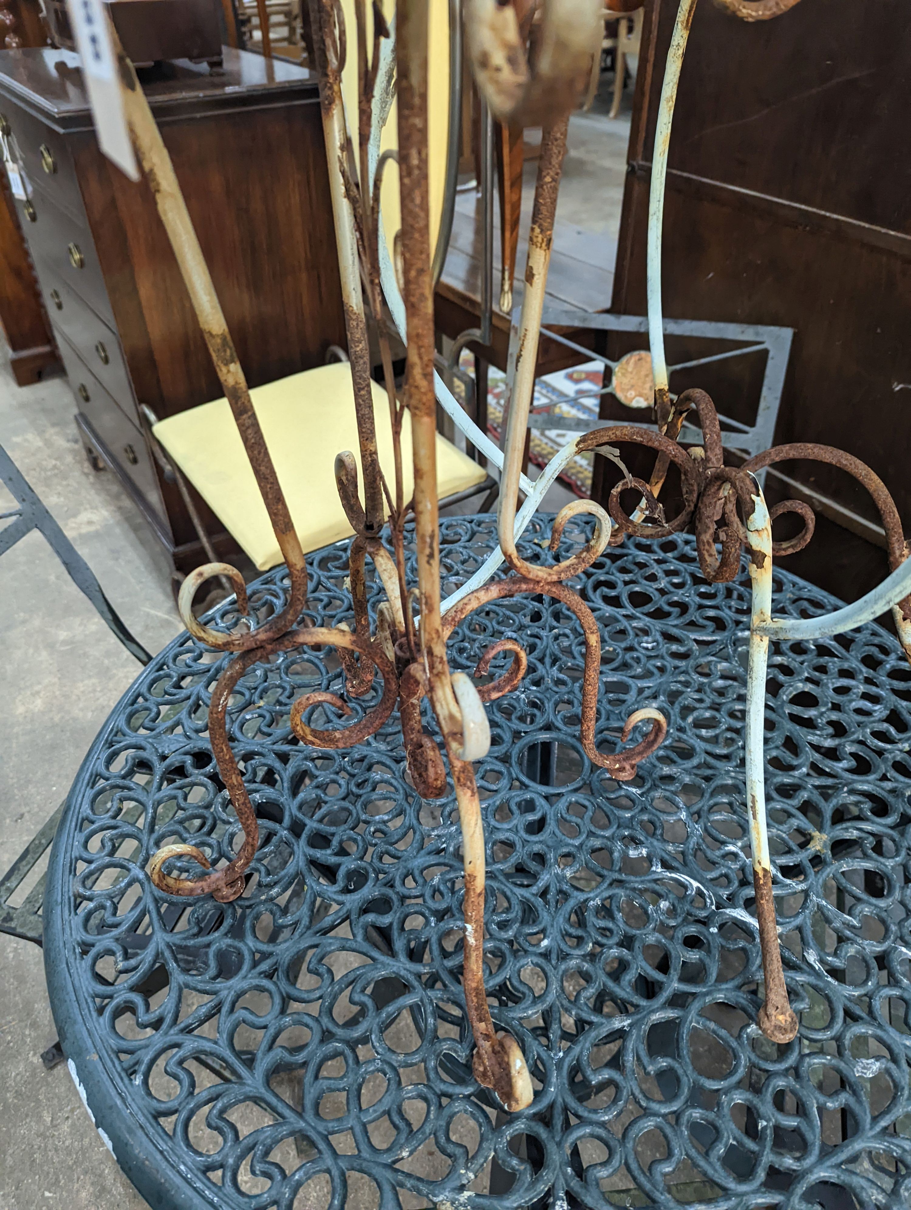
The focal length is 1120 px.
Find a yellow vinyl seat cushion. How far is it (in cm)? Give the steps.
Pixel: (295, 456)
Edges: (174, 461), (477, 463)
Size in the image = sqrt((477 - 174)^2 + (463 - 461)^2) = 303 px
Real size: about 34.7 cm
Distance = focal length * real size / size in the image = 1120 * 34.7 / 303 = 128.3 cm
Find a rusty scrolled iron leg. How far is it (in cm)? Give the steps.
Pixel: (231, 770)
Edges: (173, 893), (350, 634)
Size in the image = sqrt((350 - 173)^2 + (893 - 634)^2) = 314 px
Real size: about 20.0 cm
Distance = focal length * real size / size in the image = 1120 * 20.0 / 314 = 71.3 cm
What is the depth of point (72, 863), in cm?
77.3
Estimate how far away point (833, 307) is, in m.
1.082
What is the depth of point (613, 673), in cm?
90.6
